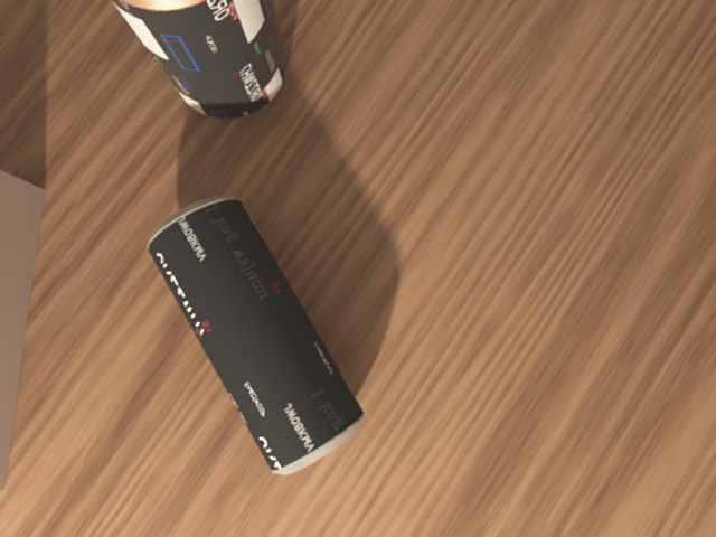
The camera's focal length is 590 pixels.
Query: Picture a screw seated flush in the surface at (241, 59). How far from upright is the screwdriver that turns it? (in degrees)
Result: 90°
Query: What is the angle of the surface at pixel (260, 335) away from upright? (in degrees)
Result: 80°
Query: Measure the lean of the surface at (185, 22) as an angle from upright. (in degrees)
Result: 0°
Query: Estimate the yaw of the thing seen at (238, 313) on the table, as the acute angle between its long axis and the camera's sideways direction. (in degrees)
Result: 59°
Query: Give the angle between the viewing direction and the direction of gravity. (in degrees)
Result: 6°
